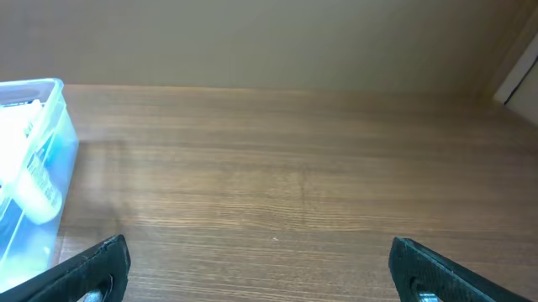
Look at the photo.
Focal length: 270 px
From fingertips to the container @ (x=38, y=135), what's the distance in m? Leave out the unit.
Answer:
0.287
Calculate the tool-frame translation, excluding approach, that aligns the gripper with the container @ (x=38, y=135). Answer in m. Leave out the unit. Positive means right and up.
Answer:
-0.227, -0.027
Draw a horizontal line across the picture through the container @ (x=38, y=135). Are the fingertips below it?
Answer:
yes
